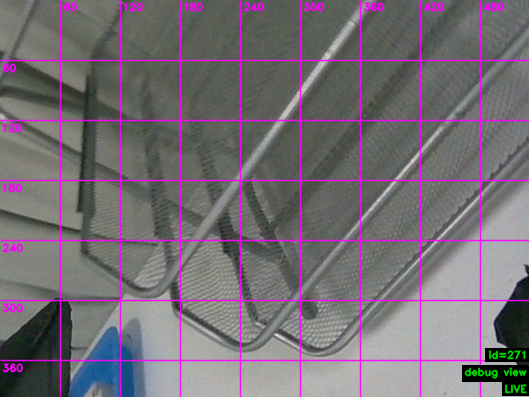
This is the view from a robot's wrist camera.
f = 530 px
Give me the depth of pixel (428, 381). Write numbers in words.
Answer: Three hundred twenty-two millimetres
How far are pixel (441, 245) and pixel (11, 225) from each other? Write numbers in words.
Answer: Four hundred eighty-seven millimetres
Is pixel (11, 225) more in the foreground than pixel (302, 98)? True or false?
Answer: False
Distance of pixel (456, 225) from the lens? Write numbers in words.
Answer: Three hundred twelve millimetres
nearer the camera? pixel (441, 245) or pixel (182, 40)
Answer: Pixel (441, 245)
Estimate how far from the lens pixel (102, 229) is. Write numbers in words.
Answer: Three hundred twenty-nine millimetres
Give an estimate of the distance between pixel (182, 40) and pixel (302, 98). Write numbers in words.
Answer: Three hundred thirty-five millimetres
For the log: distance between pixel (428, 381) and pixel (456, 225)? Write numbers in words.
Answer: Ninety-three millimetres
